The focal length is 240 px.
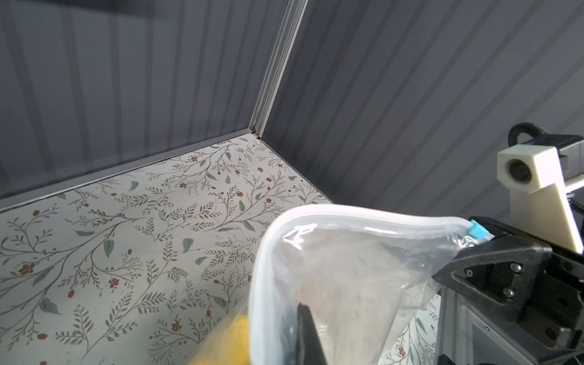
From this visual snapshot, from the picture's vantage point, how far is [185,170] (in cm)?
57.0

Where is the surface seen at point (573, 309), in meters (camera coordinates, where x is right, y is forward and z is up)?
(0.209, 0.174, -0.088)

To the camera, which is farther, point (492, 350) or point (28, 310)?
point (492, 350)

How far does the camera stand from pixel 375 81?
1.946ft

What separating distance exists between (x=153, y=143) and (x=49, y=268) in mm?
302

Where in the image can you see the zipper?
(359,216)

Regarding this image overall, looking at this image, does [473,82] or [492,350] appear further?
[492,350]

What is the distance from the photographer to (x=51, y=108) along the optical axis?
37.9 centimetres

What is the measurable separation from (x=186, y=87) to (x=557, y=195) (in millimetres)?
613

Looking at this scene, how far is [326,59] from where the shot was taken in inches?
25.46

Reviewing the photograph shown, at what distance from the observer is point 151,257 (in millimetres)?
410

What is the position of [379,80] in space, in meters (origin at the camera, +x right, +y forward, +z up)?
(0.216, 0.589, 0.236)

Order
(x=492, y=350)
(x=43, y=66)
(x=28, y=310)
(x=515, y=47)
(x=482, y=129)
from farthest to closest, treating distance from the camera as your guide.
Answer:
1. (x=492, y=350)
2. (x=482, y=129)
3. (x=515, y=47)
4. (x=43, y=66)
5. (x=28, y=310)

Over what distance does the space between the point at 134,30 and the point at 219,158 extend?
1.015ft

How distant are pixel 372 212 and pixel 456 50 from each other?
536mm

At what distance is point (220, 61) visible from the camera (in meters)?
0.573

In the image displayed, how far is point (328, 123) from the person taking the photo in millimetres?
704

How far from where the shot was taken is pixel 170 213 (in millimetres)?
480
